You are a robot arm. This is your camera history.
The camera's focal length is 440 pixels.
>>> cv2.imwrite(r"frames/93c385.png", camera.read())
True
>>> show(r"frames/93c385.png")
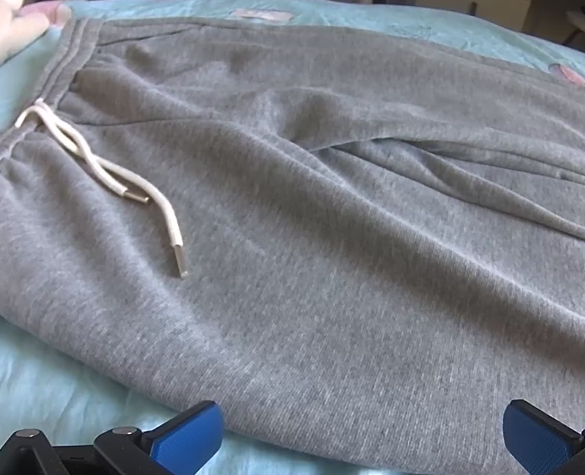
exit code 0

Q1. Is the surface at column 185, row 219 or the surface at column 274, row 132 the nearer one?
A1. Of the surface at column 185, row 219 and the surface at column 274, row 132, the shallower in depth is the surface at column 185, row 219.

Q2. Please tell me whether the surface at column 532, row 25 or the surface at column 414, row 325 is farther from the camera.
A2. From the camera's viewpoint, the farther of the surface at column 532, row 25 and the surface at column 414, row 325 is the surface at column 532, row 25.

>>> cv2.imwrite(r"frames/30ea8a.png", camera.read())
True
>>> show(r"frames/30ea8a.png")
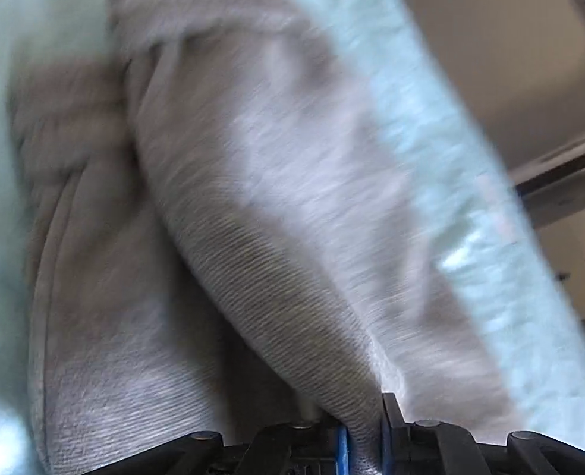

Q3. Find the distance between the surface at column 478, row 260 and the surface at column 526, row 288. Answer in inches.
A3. In the real scene, the surface at column 478, row 260 and the surface at column 526, row 288 are separated by 4.1 inches, point to point.

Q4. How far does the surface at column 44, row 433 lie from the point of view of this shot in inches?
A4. Seen from the camera, the surface at column 44, row 433 lies at a depth of 4.1 inches.

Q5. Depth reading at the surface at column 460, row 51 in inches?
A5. The camera is separated from the surface at column 460, row 51 by 62.5 inches.

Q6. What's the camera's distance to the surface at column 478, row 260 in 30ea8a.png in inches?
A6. The depth at the surface at column 478, row 260 in 30ea8a.png is 14.6 inches.

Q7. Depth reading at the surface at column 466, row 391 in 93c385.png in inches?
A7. Along the camera's viewing axis, the surface at column 466, row 391 in 93c385.png is 8.2 inches out.

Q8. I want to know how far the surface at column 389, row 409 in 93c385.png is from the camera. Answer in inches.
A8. The estimated depth of the surface at column 389, row 409 in 93c385.png from the camera is 8.0 inches.

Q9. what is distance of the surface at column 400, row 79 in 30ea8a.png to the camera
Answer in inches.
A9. In camera coordinates, the surface at column 400, row 79 in 30ea8a.png has a depth of 16.2 inches.

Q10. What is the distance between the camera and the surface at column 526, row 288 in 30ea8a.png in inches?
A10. The surface at column 526, row 288 in 30ea8a.png lies at roughly 16.7 inches from the camera.

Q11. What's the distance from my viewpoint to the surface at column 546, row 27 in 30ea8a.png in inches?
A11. The depth at the surface at column 546, row 27 in 30ea8a.png is 54.2 inches.

